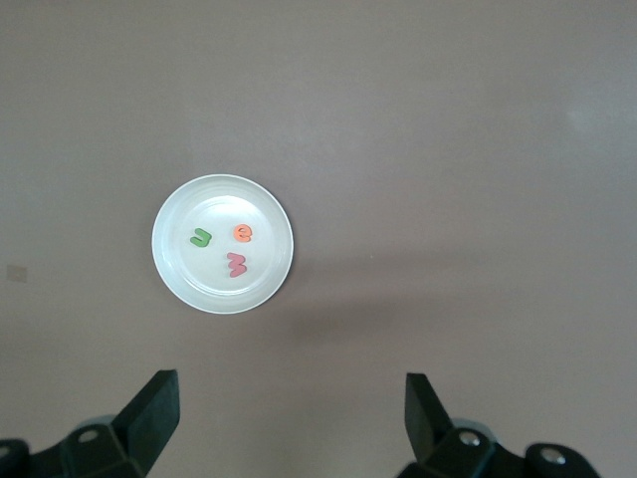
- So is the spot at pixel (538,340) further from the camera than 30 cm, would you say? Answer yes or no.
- Yes.
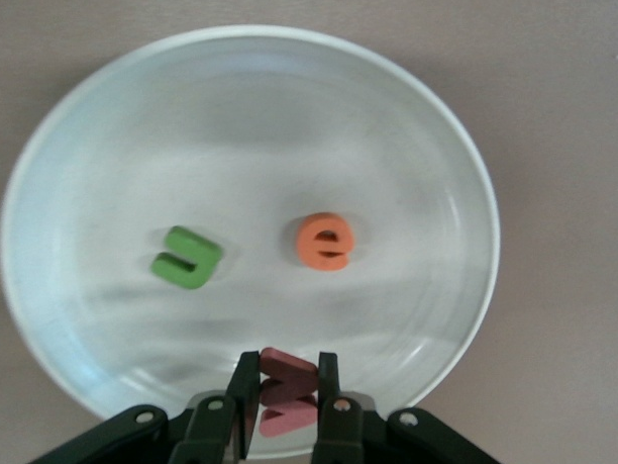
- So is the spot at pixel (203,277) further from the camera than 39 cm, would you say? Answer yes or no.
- No.
